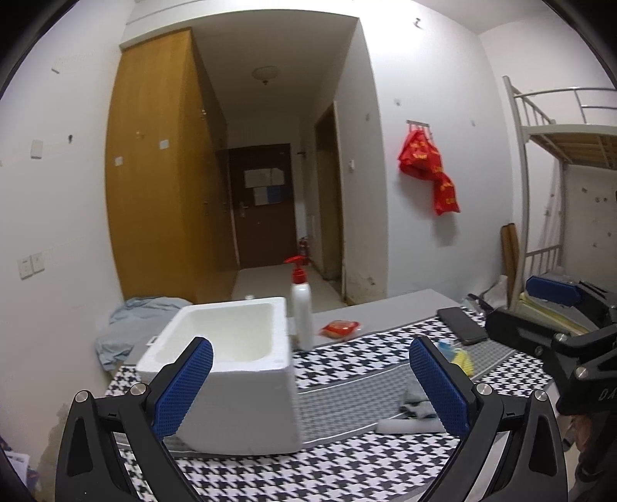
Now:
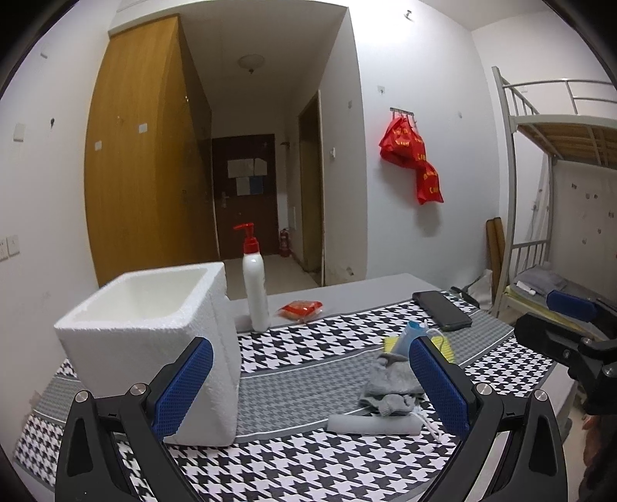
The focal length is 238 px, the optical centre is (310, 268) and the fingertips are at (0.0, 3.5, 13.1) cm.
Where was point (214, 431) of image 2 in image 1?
[291, 441]
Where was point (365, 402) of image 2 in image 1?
[404, 408]
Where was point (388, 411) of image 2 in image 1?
[423, 414]
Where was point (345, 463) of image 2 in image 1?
[392, 457]
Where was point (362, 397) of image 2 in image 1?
[402, 404]
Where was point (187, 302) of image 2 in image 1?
[275, 344]
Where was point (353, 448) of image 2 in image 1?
[397, 445]
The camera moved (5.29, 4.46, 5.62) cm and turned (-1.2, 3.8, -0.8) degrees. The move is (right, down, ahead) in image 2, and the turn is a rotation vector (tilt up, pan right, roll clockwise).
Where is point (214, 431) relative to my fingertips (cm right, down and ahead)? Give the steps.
Match in image 1: (291, 441)
Lens distortion: too large to triangulate
Estimated depth ≈ 18.3 cm
Right of the camera ≈ -9.5 cm
Down from the camera ≈ 16.3 cm
Offset = (right, down, depth) - fingertips = (-9.5, 16.3, 18.3) - (0.0, 3.5, 13.1) = (-9.5, 12.8, 5.2) cm
Would closing now pinch that exact spot? no
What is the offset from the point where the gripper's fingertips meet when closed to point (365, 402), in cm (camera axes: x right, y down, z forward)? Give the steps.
Match in image 1: (404, 408)
Lens distortion: too large to triangulate
Estimated depth ≈ 25.4 cm
Right of the camera ≈ 6.8 cm
Down from the camera ≈ 16.4 cm
Offset = (right, down, depth) - fingertips = (6.8, 16.4, 25.4) - (0.0, 3.5, 13.1) = (6.8, 12.9, 12.3) cm
Would closing now pinch that exact spot? no
